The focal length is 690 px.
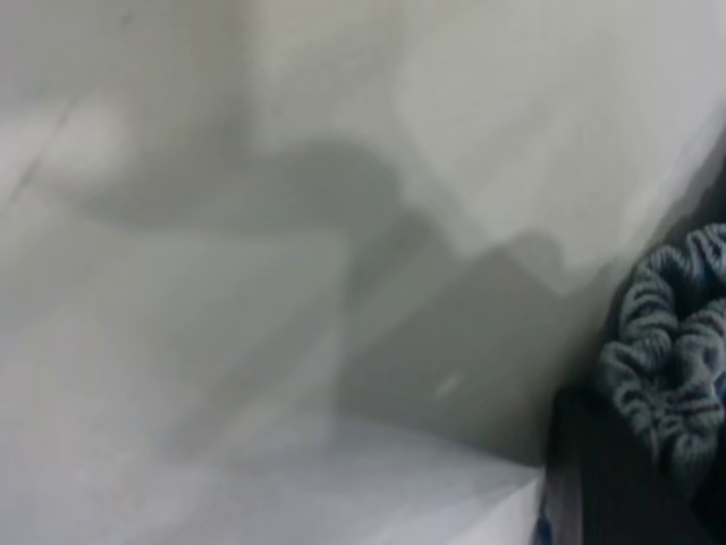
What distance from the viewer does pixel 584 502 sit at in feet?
0.30

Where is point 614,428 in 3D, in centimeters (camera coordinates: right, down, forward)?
(3.8, 2.3, 11.0)

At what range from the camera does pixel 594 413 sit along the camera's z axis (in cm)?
11.3

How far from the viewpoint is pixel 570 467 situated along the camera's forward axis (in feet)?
0.36

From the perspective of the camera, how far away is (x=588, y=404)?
0.12 meters

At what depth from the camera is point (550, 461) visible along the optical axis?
0.418 ft

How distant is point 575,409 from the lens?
115mm

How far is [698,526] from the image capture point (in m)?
0.09

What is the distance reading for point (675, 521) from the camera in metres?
0.09

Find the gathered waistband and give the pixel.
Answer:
(669, 353)
